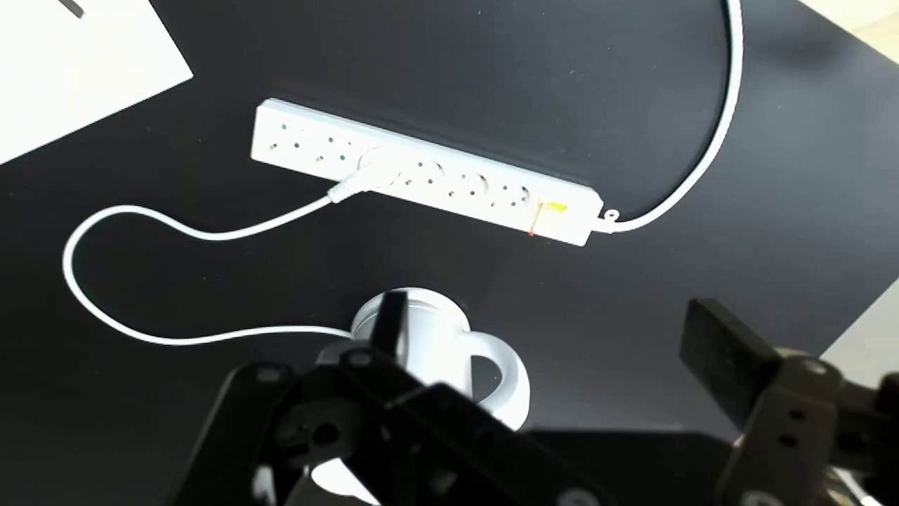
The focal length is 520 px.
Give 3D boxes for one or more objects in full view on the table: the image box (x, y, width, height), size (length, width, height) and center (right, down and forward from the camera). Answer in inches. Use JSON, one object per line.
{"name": "white power strip", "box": [251, 99, 352, 147], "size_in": [12.7, 2.3, 1.6], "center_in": [-0.7, -3.0, 19.2]}

